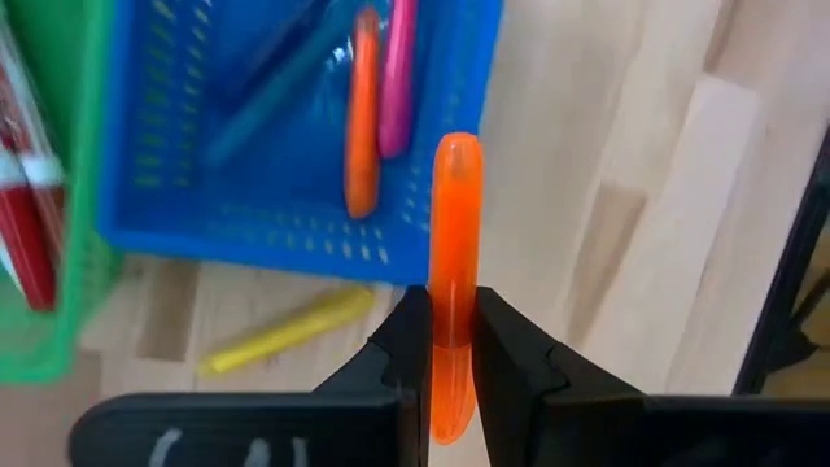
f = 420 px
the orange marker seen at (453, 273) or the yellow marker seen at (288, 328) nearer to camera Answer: orange marker
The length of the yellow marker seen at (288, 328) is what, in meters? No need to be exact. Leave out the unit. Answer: 0.09
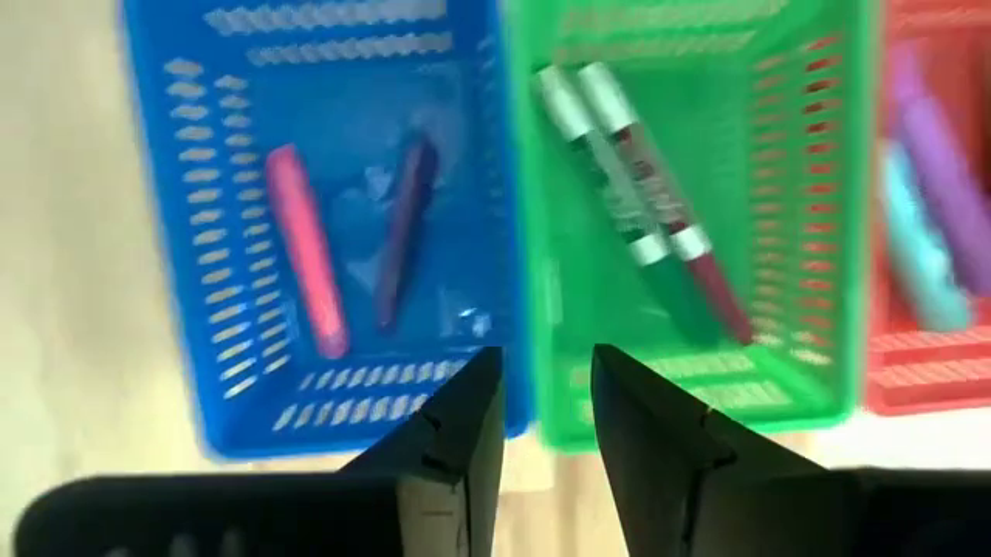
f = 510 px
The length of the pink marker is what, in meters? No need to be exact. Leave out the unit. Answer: 0.09
